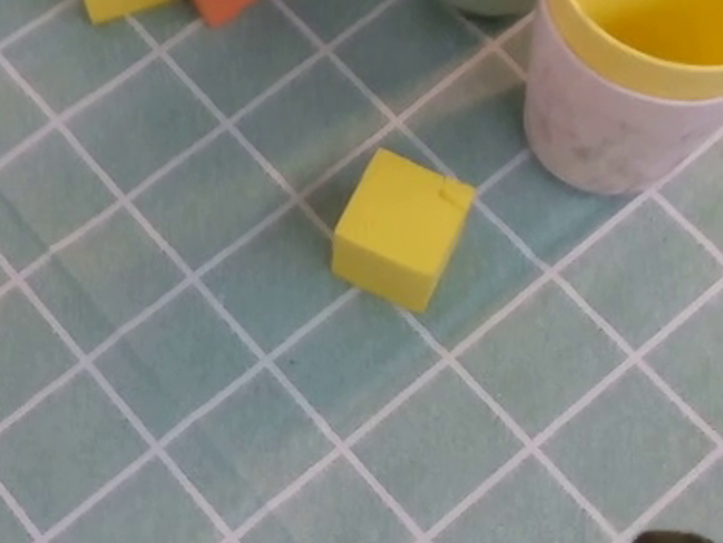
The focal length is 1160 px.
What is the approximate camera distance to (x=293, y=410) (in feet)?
1.259

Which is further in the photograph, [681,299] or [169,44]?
[169,44]

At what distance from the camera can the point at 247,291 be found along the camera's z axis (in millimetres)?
398

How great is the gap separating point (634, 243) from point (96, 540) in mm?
207

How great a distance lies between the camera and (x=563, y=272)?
40.6 cm

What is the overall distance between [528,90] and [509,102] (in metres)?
0.031

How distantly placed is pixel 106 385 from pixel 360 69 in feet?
0.489

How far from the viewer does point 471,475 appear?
0.378 meters

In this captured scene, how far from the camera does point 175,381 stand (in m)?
0.385

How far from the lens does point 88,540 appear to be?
1.196 ft

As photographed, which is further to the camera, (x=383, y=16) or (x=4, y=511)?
(x=383, y=16)

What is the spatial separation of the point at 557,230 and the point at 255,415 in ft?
0.406

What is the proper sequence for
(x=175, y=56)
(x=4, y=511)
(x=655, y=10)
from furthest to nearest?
(x=175, y=56) → (x=655, y=10) → (x=4, y=511)

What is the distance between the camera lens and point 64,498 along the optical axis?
36.9cm

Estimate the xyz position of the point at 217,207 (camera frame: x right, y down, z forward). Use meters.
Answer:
(-0.051, -0.023, 0.410)

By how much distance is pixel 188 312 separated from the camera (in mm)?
395

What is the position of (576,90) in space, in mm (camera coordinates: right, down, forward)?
(63, -53, 353)

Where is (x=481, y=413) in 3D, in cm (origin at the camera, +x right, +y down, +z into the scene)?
(3.9, 4.7, 38.6)

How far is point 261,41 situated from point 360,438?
6.12 inches

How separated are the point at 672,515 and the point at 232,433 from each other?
143 mm

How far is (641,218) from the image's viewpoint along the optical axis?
0.415 meters

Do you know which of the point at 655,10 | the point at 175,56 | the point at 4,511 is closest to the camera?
the point at 4,511
